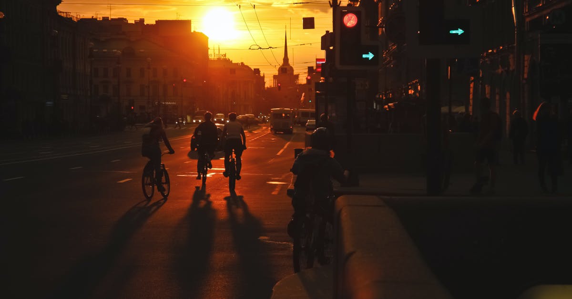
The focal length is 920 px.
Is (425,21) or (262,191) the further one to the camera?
(262,191)

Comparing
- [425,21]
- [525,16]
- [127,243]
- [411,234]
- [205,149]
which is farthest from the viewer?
[525,16]

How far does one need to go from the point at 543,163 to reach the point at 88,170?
1411cm

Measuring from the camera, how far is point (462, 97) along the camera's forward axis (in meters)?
50.2

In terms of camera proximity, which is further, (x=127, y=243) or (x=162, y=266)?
(x=127, y=243)

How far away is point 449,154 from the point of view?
1803 cm

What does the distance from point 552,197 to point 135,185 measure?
16.3 m

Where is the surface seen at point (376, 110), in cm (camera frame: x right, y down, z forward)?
(631, -273, 6391)

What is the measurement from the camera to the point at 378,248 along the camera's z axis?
3.70 m

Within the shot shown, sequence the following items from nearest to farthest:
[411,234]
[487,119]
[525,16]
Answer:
1. [411,234]
2. [487,119]
3. [525,16]

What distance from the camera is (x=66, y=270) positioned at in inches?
367

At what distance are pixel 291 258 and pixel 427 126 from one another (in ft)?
8.93

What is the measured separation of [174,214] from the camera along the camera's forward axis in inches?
587

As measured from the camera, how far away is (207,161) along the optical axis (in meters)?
22.4

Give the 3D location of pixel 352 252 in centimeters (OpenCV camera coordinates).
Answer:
(27, 42, 370)

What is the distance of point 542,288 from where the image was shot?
3508 mm

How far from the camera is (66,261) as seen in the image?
991 cm

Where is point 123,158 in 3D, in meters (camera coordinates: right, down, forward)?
(-6.14, 0.32, 34.50)

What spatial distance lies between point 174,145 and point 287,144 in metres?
8.05

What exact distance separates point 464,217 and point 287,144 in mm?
48780

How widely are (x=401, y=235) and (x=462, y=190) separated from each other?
47.2ft

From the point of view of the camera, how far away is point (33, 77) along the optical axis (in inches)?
3091

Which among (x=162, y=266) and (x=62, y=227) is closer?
(x=162, y=266)
